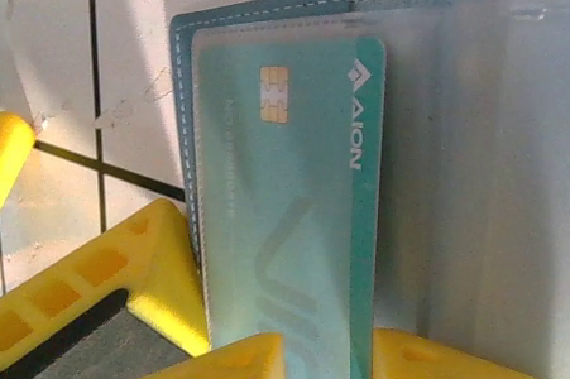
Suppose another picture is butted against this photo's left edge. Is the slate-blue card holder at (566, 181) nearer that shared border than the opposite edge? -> no
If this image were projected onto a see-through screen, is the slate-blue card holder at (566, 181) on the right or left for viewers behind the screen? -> left
